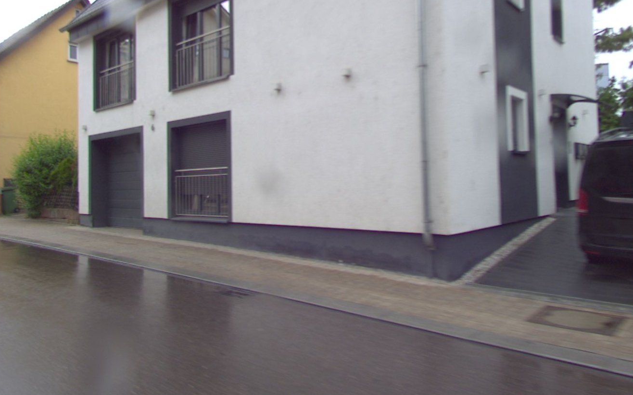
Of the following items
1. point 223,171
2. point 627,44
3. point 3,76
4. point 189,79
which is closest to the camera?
point 223,171

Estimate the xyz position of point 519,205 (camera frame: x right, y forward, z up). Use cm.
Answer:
(359, 853, -13)

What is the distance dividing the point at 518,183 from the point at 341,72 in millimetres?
3714

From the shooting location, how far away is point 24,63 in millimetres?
20650

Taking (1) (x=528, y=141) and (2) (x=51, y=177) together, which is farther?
(2) (x=51, y=177)

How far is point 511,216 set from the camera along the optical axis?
8.22m

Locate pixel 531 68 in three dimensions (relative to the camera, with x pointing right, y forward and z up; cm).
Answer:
(424, 930, 248)

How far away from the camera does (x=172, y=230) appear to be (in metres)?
11.0

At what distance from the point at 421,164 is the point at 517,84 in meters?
3.21

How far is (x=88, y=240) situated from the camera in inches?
450

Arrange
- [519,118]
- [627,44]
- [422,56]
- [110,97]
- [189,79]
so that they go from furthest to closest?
[627,44] > [110,97] > [189,79] > [519,118] > [422,56]

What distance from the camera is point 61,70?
71.7ft

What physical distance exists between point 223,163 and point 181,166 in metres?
1.46

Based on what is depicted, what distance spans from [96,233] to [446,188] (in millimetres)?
9949

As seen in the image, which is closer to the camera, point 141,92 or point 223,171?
point 223,171

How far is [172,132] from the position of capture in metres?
11.0

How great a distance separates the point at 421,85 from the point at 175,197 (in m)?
6.58

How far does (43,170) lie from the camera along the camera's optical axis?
1585 cm

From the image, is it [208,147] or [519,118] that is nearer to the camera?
[519,118]

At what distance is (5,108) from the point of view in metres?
20.1

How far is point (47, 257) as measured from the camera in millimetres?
16001

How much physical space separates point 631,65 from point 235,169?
17034 millimetres

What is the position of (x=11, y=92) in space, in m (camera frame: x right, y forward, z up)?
(-13.03, 20.28, 4.39)
